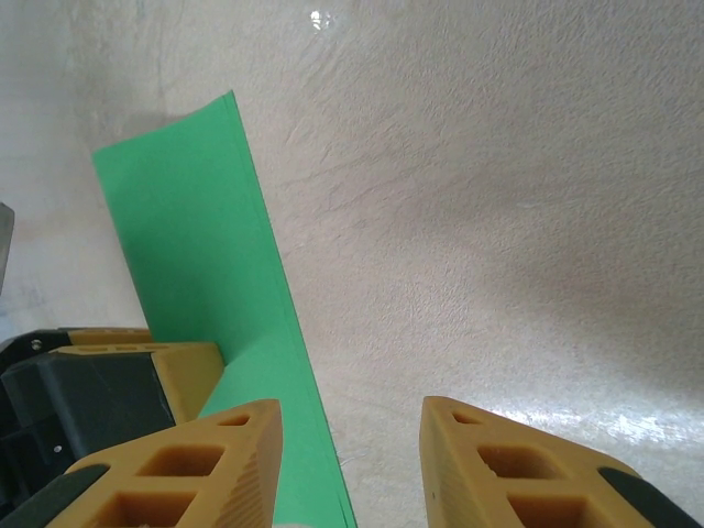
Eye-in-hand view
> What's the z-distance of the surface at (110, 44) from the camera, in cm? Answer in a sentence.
The depth of the surface at (110, 44) is 21.1 centimeters.
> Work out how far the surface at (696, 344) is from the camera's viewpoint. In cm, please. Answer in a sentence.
The surface at (696, 344) is at a depth of 8.8 centimeters.
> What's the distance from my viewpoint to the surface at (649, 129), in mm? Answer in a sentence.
The range from the camera to the surface at (649, 129) is 84 millimeters.
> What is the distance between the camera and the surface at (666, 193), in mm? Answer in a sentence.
From where the picture was taken, the surface at (666, 193) is about 85 millimeters away.
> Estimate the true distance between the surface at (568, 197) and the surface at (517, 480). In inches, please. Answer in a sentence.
The real-world distance between the surface at (568, 197) and the surface at (517, 480) is approximately 2.5 inches.
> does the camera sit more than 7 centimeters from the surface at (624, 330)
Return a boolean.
True
